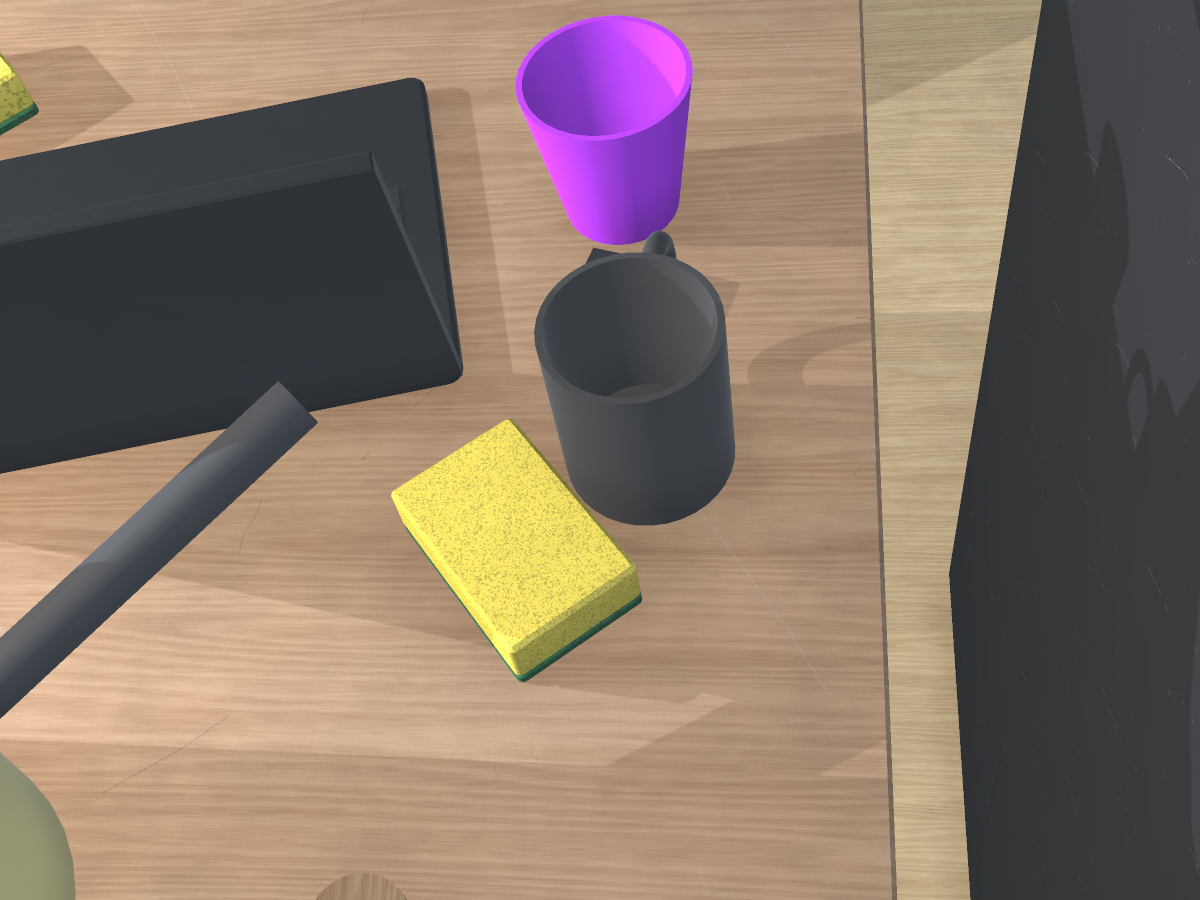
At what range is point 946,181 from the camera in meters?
1.905

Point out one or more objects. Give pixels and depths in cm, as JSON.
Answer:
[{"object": "cup", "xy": [610, 98], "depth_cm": 73.2}, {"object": "sponge", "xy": [518, 549], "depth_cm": 60.7}]

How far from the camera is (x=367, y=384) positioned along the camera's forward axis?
68.0 cm

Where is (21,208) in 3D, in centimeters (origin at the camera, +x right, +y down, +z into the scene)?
(-30.7, -12.8, 78.1)

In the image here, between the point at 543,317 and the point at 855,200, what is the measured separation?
0.704ft

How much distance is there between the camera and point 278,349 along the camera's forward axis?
630mm

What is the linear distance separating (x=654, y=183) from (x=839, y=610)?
0.224 m

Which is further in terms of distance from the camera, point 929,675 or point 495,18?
point 929,675

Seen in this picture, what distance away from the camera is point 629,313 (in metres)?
0.635

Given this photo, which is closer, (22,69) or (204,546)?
(204,546)

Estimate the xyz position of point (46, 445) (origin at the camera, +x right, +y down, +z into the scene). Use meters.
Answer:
(-0.255, -0.002, 0.678)

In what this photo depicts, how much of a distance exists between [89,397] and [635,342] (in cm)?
24.0

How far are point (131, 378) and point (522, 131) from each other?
0.262 metres

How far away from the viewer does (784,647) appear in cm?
60.3

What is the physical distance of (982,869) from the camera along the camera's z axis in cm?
130.7

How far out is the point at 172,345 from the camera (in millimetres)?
609

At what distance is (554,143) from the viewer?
669 mm

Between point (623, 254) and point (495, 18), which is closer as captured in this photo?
point (623, 254)
